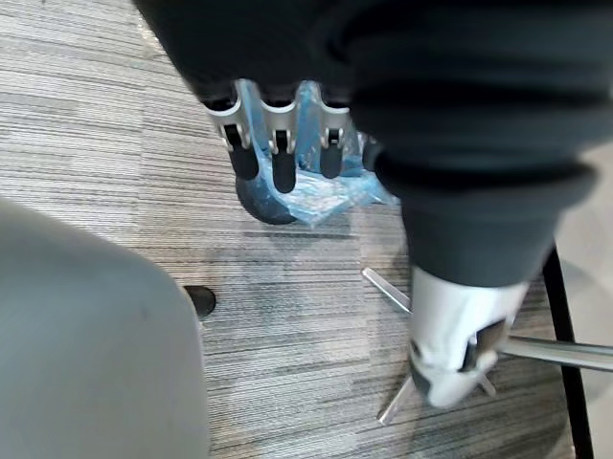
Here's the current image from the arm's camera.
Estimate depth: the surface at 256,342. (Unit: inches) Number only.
22.0
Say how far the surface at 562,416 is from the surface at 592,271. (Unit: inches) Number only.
16.3
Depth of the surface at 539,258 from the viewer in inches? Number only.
2.7
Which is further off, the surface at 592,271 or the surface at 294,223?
surface at 592,271
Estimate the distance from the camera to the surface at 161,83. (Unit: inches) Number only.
23.4
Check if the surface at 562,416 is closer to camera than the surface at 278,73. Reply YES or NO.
NO
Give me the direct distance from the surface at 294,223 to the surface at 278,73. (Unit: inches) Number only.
22.5
